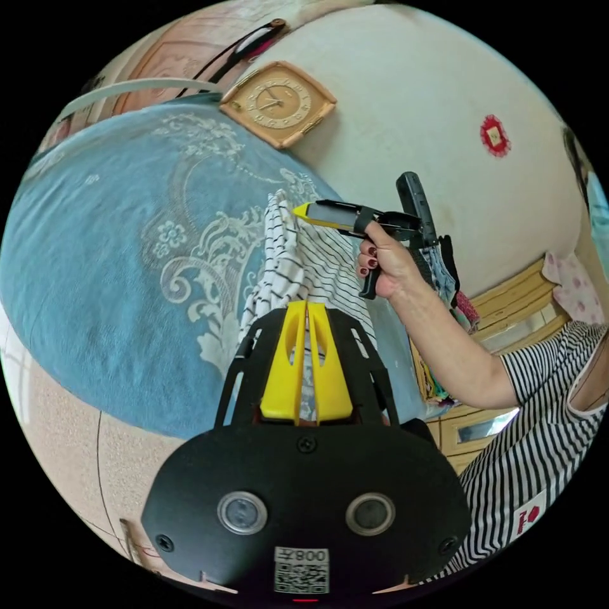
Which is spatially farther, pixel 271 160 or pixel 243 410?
pixel 271 160

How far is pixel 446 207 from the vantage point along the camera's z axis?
2.670 ft

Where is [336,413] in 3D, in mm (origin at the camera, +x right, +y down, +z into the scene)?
(12, 40, 62)

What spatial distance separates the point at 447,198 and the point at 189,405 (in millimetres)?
1409

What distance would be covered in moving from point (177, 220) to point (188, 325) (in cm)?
15.2

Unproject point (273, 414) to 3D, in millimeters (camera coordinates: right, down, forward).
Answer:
(-12, 40, 60)

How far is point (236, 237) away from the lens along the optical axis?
260 millimetres

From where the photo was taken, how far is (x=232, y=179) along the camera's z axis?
306 mm

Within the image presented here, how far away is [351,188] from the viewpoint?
0.835 m

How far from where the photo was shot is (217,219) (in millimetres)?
243

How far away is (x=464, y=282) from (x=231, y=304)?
2021mm

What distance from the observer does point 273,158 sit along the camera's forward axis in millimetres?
496

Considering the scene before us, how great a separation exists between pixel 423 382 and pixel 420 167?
1.085 m

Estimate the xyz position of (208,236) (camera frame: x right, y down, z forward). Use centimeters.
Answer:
(-14.0, -10.5, 22.0)

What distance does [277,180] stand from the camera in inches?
17.59

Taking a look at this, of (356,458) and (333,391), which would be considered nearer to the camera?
(356,458)

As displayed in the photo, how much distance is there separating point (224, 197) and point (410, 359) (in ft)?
2.641

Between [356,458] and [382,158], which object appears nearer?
[356,458]

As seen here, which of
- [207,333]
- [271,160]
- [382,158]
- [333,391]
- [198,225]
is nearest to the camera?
[333,391]

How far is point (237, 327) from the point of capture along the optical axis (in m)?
0.206

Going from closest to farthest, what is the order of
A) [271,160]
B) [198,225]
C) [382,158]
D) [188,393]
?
[188,393] → [198,225] → [271,160] → [382,158]

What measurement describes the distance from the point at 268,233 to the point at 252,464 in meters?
0.314

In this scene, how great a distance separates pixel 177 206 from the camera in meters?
0.194
